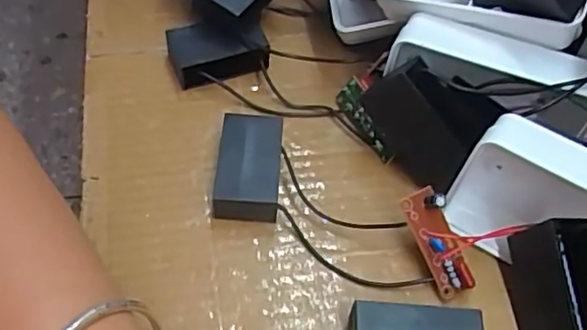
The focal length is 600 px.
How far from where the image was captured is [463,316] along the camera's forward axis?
0.764 ft

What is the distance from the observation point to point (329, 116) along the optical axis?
0.303 meters

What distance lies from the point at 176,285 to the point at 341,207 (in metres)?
0.082

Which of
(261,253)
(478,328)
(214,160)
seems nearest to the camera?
(478,328)

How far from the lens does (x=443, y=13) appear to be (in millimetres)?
269

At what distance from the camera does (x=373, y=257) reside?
0.864 ft

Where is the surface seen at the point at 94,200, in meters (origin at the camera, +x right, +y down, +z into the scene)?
(-0.091, 0.016, 0.269)

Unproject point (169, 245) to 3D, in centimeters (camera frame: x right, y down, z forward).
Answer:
(-5.4, 3.5, 25.7)

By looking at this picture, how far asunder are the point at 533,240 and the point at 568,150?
0.038 m

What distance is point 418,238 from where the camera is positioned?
254 millimetres

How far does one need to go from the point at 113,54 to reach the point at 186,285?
0.470ft

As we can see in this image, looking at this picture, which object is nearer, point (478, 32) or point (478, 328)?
point (478, 328)

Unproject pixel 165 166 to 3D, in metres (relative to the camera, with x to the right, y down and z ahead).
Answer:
(-0.061, 0.001, 0.281)

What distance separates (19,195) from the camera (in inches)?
8.10

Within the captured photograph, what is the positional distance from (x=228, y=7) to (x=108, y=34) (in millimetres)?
79

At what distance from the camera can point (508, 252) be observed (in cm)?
26.4

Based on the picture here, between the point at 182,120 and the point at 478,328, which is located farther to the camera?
the point at 182,120

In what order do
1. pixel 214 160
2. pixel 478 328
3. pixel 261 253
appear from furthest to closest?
1. pixel 214 160
2. pixel 261 253
3. pixel 478 328

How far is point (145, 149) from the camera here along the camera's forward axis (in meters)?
0.286

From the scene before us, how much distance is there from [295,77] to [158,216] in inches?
4.04

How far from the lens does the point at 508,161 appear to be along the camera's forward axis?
0.258 m

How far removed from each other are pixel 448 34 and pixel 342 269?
11.4 cm

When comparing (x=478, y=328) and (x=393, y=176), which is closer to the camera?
(x=478, y=328)
